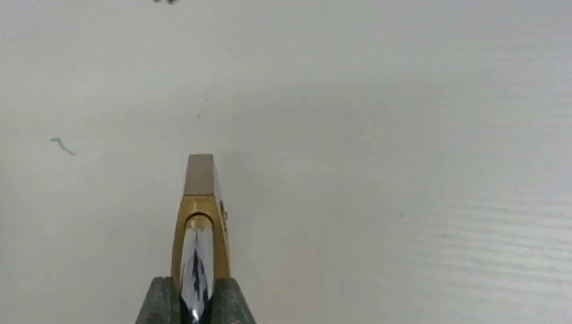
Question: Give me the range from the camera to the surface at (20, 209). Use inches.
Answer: 11 inches.

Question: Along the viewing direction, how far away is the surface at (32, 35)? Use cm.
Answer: 30 centimeters.

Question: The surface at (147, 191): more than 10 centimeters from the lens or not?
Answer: Yes.

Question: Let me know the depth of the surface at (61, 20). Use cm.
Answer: 30 centimeters.

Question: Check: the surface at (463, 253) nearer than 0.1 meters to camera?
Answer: No.

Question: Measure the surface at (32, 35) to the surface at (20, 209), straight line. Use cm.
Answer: 10 centimeters.

